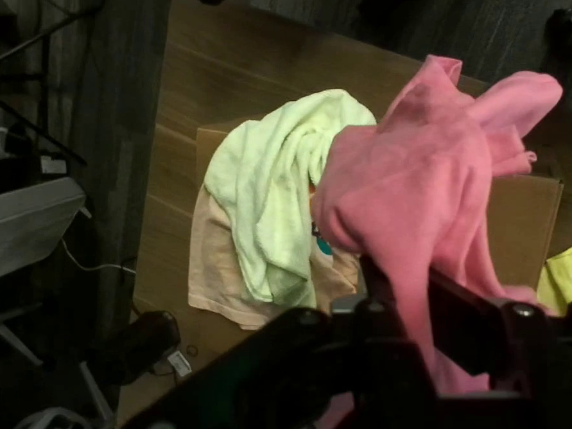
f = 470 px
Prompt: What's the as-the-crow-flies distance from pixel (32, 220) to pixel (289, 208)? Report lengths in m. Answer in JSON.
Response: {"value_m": 1.915}

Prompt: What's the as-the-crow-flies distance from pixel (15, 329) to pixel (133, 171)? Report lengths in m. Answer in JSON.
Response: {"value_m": 1.568}

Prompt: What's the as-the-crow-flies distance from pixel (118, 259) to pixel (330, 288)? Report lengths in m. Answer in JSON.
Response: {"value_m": 1.979}

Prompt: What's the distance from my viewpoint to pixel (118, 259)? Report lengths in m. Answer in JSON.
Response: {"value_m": 2.371}

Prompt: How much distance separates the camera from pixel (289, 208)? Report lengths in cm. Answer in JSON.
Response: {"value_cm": 56.0}

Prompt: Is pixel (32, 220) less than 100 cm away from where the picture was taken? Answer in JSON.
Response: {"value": false}

